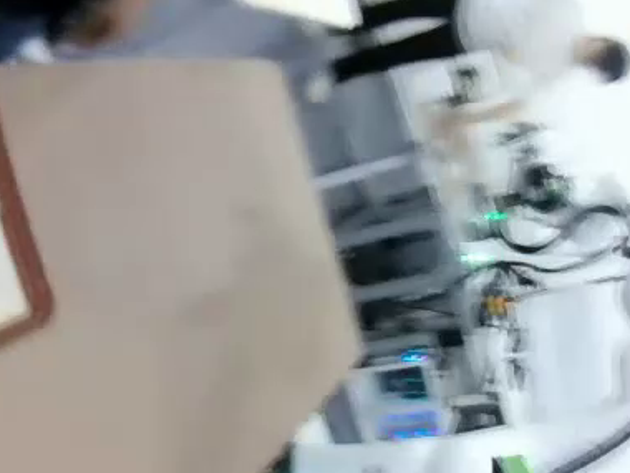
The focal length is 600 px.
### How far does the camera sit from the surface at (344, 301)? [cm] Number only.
126.5

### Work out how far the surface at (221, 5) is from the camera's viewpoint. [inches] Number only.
95.8

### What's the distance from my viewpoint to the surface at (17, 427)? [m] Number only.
0.492

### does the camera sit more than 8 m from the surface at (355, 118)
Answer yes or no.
no

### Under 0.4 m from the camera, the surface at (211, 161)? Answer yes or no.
no

